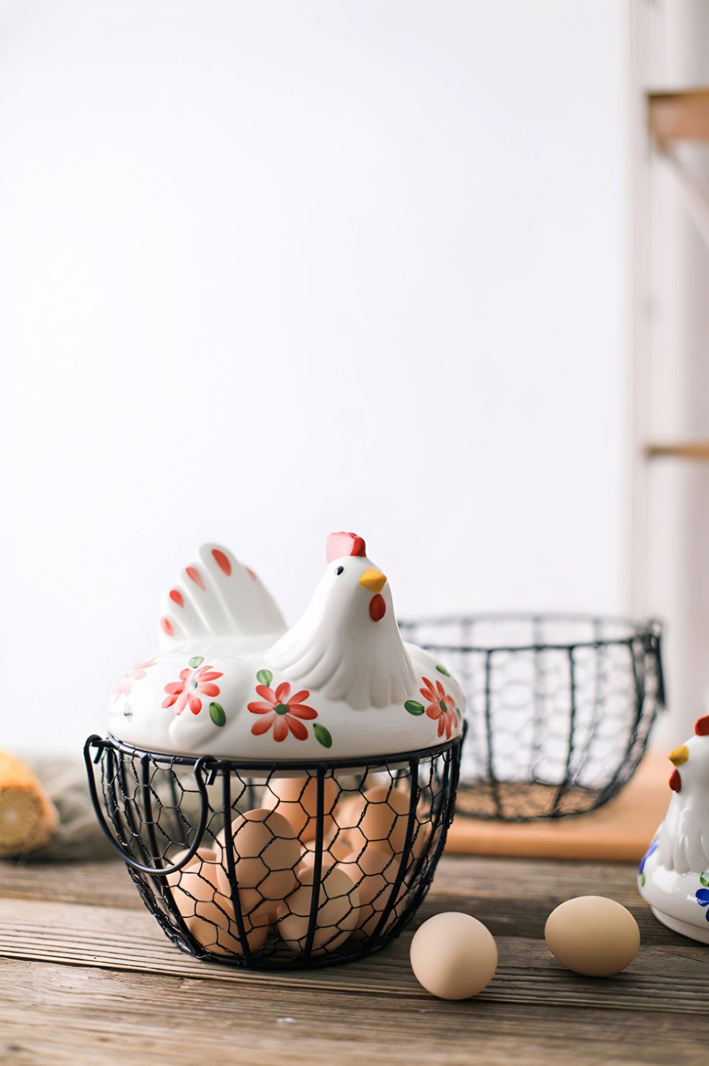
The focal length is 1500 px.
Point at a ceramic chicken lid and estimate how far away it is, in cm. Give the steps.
Location: (284, 670)
Edges: (128, 670), (447, 670)
Size in pixels = 447 - 128 = 319 px
Actual size ≈ 18.3 cm
Depth = focal length * actual size / size in pixels = 1500 * 18.3 / 319 = 86.1 cm
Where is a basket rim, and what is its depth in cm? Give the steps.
Location: (273, 763)
Edges: (84, 747), (461, 744)
Size in pixels = sqrt((461 - 84)^2 + (747 - 744)^2) = 377 px
Actual size ≈ 21.3 cm
Depth = focal length * actual size / size in pixels = 1500 * 21.3 / 377 = 84.7 cm
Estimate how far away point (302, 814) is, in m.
0.99
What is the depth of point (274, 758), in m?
0.84
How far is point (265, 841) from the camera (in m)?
0.89
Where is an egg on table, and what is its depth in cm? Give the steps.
Location: (592, 936)
Edges: (546, 923), (638, 948)
Size in pixels = sqrt((638 - 546)^2 + (948 - 923)^2) = 95 px
Actual size ≈ 5.6 cm
Depth = focal length * actual size / size in pixels = 1500 * 5.6 / 95 = 88.4 cm
